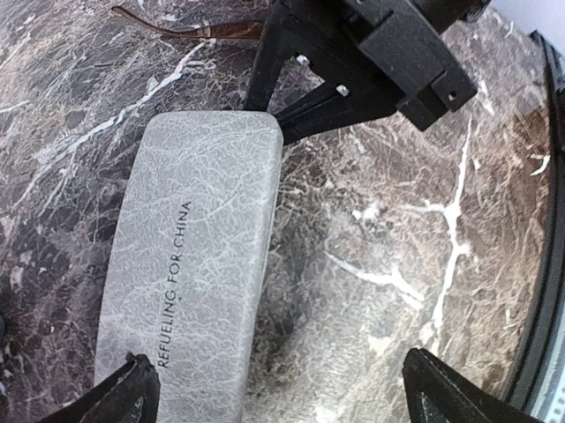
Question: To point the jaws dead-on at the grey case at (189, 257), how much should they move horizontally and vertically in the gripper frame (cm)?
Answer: 3.5 centimeters to the left, then 2.6 centimeters up

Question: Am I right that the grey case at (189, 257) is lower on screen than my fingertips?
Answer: no

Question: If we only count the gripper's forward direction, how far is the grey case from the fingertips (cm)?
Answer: 3.2 centimeters

